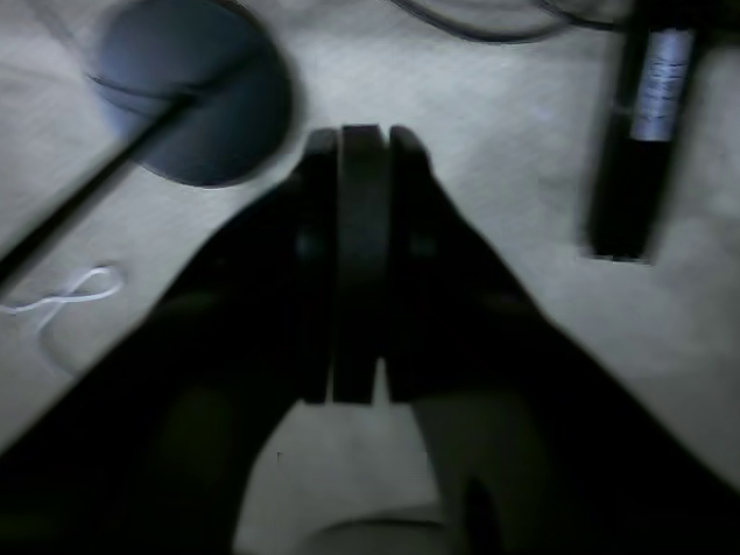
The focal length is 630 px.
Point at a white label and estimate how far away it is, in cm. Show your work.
Pixel: (664, 70)
Edges: (649, 141), (674, 31)
Size in pixels = √((674 − 649)² + (141 − 31)²) = 113 px
Actual size ≈ 11.4 cm
Depth = focal length × actual size / size in pixels = 630 × 11.4 / 113 = 63.6 cm
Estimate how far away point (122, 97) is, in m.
0.775
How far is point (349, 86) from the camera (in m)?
0.725
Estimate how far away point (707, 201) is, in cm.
70.0
